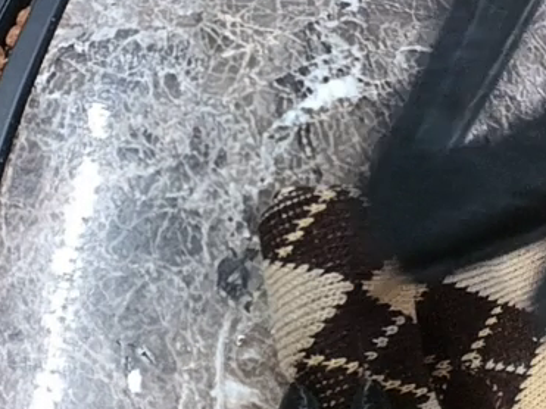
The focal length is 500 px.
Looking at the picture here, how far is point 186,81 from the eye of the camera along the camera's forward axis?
131mm

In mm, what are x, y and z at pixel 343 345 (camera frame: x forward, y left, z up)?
(92, -13, -26)

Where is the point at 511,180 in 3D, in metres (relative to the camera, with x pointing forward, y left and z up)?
(0.046, -0.024, 0.002)

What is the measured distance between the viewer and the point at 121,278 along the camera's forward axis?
0.364 feet

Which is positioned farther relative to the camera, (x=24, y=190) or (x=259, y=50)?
(x=259, y=50)

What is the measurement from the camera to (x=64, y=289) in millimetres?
108

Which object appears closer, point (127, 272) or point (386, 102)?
point (127, 272)

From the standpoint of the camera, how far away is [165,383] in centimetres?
10.4

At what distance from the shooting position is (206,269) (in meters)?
0.115

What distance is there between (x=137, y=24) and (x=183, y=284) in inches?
2.97

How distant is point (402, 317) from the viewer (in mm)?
99

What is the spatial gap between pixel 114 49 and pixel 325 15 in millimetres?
65

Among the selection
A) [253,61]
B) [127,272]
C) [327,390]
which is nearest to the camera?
[327,390]

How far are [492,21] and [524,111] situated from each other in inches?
3.98

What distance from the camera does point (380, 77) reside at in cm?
14.1

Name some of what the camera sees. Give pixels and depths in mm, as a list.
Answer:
- brown-and-beige diamond-pattern sock (315, 296): 94 mm

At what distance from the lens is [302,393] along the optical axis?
8.9cm
